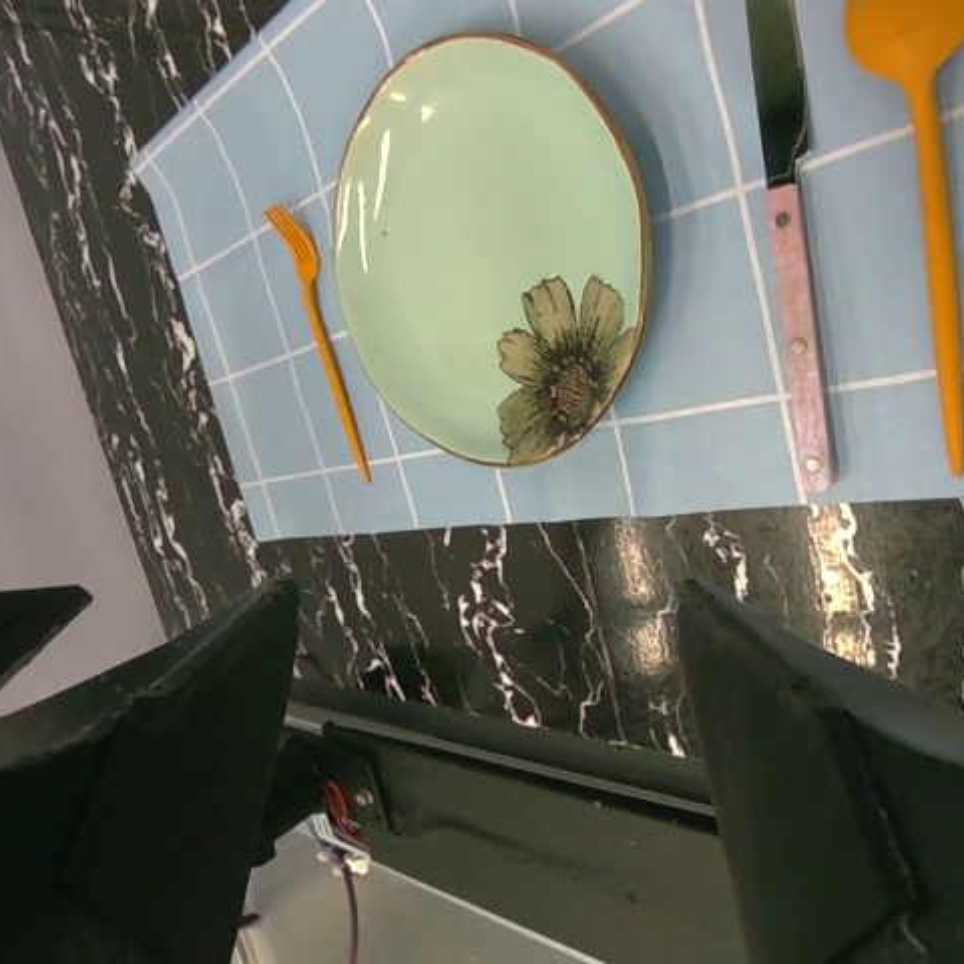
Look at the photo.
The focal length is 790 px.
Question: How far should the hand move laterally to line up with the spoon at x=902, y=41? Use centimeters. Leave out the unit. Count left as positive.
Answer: -13.1

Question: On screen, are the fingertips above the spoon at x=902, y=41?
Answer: no

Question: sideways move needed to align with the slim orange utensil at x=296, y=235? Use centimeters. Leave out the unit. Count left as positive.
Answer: 11.9

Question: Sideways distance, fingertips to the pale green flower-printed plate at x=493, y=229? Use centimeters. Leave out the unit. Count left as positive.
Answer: -0.2

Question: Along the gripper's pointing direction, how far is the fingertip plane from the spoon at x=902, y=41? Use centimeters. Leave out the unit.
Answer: 18.3

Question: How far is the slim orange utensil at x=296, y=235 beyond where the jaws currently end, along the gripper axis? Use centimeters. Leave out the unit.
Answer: 35.1

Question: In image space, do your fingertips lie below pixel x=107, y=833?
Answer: no

